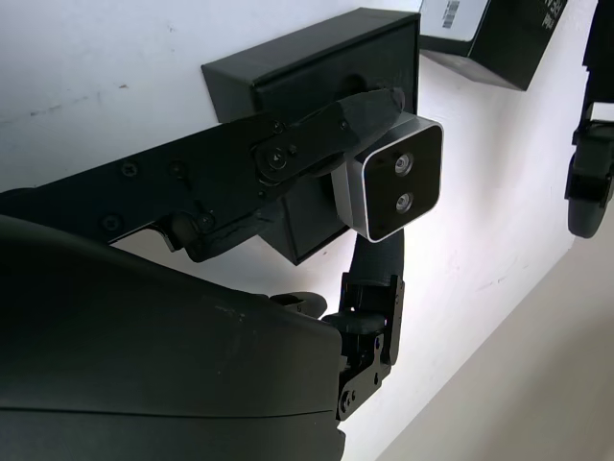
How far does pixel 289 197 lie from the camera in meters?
0.15

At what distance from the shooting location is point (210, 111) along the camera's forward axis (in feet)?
0.52

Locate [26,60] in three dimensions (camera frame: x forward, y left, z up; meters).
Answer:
(0.115, 0.089, 0.052)

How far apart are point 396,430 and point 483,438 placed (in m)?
0.40

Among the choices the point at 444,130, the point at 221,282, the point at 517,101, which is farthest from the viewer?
the point at 517,101

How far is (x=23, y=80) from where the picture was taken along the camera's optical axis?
0.382 feet

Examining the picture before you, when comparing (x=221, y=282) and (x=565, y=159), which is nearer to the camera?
(x=221, y=282)

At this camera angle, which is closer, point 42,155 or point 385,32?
point 42,155

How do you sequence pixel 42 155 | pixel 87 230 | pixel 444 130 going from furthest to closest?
pixel 444 130 → pixel 42 155 → pixel 87 230

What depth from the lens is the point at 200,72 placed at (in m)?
0.15

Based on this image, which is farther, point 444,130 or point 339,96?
point 444,130

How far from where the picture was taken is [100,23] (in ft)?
0.40

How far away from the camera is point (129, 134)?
143 millimetres

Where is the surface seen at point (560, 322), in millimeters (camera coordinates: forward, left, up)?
(1030, -677, -251)

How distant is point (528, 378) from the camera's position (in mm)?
958

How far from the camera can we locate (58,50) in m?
0.12

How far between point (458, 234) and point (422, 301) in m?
0.08

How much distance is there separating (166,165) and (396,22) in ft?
0.40

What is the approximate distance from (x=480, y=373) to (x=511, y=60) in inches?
36.89

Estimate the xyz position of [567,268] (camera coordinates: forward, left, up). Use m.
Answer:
(1.106, -0.746, -0.110)

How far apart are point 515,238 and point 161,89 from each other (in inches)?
20.67

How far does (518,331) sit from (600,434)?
0.894 ft

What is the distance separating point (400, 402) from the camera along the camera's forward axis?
548 mm
